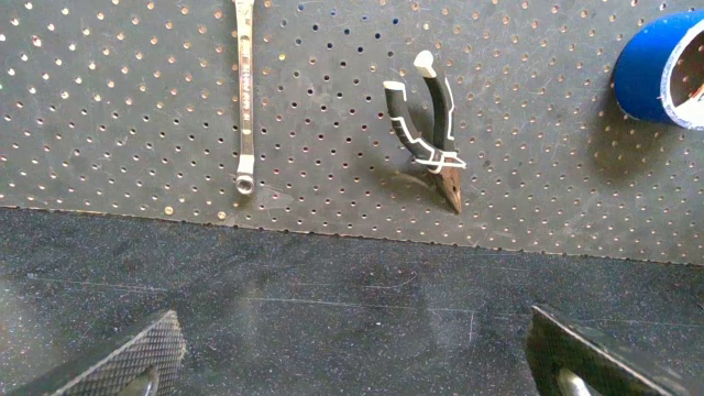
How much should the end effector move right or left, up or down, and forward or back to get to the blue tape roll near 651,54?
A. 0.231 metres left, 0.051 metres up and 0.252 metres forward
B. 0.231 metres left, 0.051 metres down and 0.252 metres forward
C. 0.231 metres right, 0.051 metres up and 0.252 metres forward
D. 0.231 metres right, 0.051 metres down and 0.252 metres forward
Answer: C
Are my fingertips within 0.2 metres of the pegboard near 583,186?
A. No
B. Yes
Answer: A
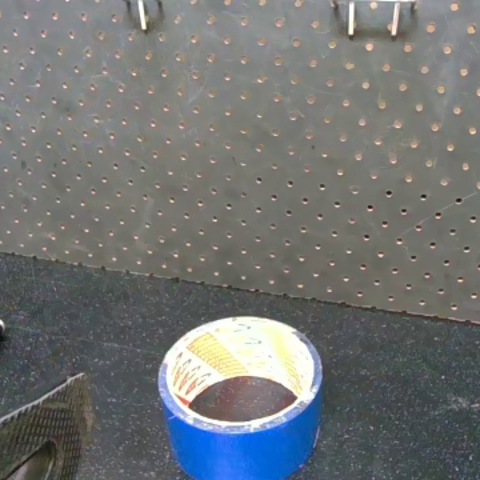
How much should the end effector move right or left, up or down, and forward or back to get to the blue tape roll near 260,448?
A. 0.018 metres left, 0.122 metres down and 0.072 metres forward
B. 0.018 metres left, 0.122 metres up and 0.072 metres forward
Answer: A
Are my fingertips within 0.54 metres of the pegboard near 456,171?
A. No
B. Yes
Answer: B
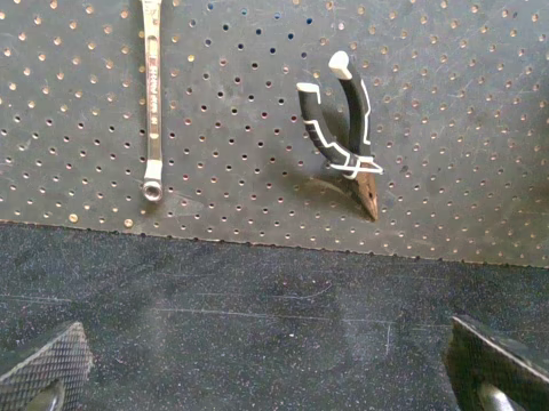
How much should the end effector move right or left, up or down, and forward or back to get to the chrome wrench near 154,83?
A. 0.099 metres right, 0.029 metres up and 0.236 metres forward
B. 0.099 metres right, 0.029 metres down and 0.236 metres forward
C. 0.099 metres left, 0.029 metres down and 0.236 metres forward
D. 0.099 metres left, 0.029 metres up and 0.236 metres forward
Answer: D
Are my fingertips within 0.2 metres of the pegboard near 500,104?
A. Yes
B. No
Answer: B
